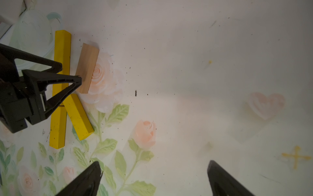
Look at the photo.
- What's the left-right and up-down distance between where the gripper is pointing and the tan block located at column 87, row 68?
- left: 13.9 cm, up: 4.5 cm
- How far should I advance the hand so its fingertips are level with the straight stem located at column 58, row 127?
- 13.4 cm
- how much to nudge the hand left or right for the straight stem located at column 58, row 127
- left: 21.8 cm
